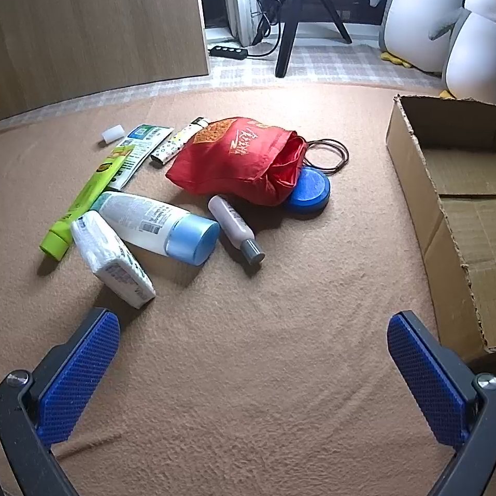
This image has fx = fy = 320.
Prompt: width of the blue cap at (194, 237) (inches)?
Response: Around 1.5 in.

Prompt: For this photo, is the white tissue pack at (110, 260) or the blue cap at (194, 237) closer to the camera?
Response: The white tissue pack.

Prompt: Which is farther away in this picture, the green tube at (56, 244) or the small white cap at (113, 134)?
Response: The small white cap.

